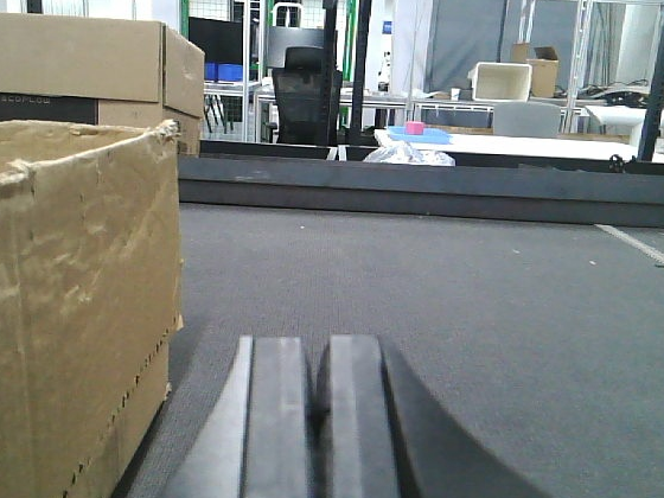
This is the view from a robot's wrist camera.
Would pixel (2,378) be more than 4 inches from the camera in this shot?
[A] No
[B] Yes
[B] Yes
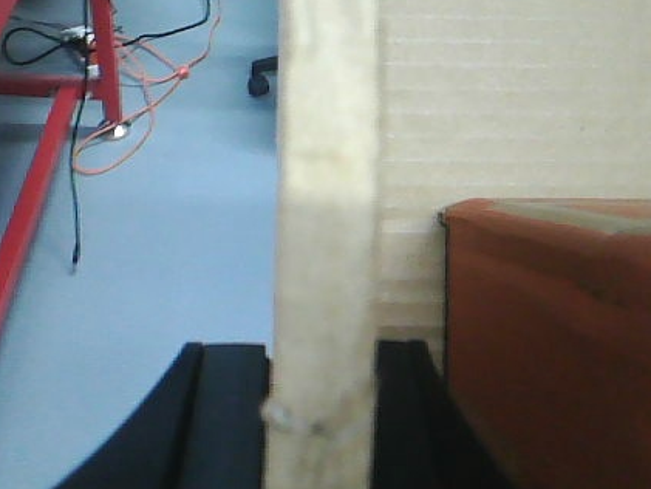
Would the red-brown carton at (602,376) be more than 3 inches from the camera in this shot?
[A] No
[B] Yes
[B] Yes
